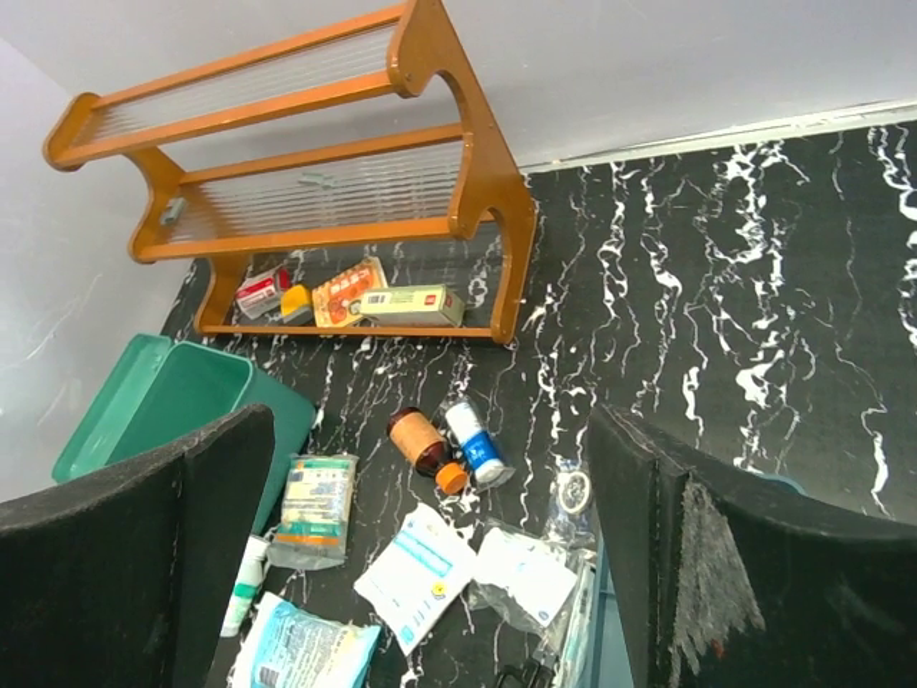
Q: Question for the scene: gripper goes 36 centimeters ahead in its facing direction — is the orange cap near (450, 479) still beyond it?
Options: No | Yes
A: No
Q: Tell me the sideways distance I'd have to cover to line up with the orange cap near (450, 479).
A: 0.2 centimeters to the right
